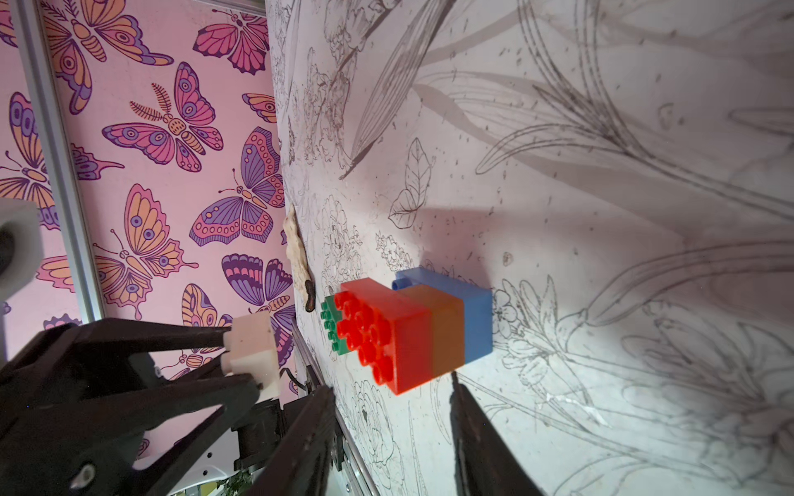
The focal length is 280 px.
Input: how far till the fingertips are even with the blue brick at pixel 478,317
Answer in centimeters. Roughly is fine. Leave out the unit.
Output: 4
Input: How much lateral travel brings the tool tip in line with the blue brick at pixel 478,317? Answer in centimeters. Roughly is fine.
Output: 4 right
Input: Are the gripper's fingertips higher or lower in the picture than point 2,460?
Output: higher
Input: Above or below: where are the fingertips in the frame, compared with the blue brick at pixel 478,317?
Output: below
